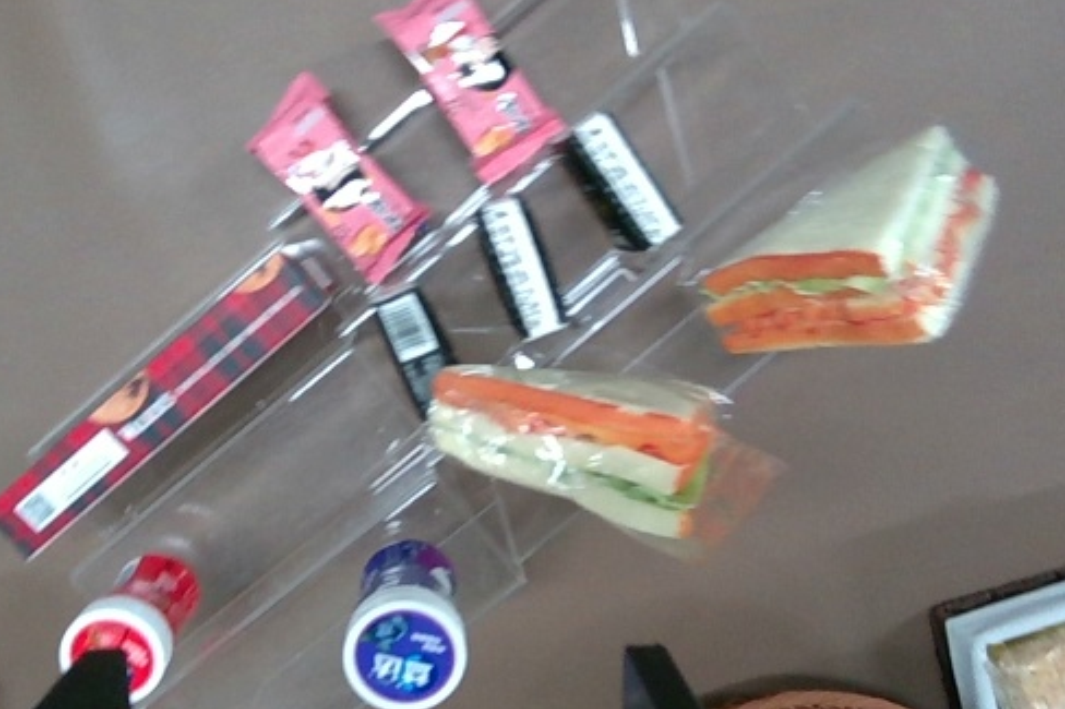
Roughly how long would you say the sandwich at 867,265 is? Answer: 14.5 cm
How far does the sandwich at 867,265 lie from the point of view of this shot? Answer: 33.1 cm
